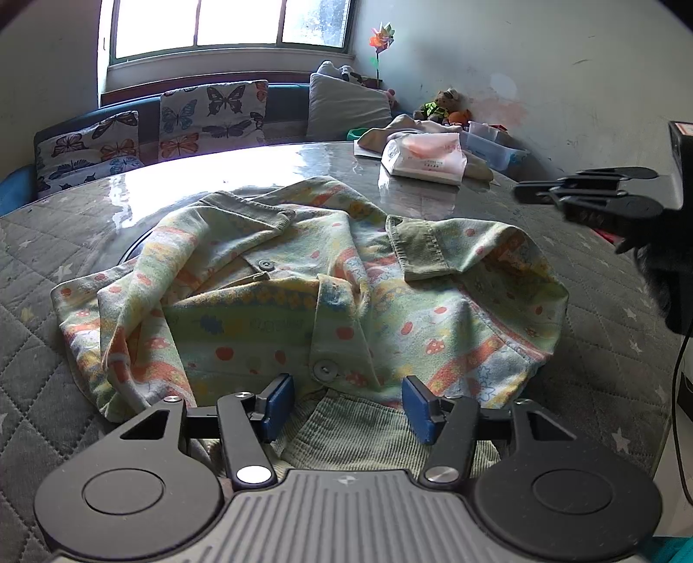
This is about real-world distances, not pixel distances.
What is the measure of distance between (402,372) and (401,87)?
100.46 inches

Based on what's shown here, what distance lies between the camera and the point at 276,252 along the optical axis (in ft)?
0.876

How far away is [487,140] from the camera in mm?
1407

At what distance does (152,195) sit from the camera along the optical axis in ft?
1.136

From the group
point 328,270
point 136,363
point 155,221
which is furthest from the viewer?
point 155,221

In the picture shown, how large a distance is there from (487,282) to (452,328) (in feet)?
0.261

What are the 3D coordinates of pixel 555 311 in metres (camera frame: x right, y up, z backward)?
(0.167, -0.005, -0.222)

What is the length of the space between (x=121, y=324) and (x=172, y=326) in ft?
0.106

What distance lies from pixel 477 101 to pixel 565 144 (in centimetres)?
64.3

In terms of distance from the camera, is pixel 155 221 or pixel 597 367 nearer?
pixel 597 367

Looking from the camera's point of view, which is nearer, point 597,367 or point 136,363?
point 136,363

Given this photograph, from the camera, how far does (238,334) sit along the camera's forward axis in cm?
16.0

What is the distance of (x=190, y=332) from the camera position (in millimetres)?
154

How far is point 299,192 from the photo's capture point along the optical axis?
355mm

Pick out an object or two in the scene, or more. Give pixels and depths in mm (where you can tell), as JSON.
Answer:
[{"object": "clear plastic box", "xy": [493, 147]}, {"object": "tissue pack", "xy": [426, 158], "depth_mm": 451}, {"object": "quilted grey table cover", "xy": [39, 277]}]

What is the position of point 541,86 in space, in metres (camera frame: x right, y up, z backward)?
(1.056, 1.201, -1.229)

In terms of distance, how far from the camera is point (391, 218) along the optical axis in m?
0.303

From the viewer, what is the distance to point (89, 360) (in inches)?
5.43
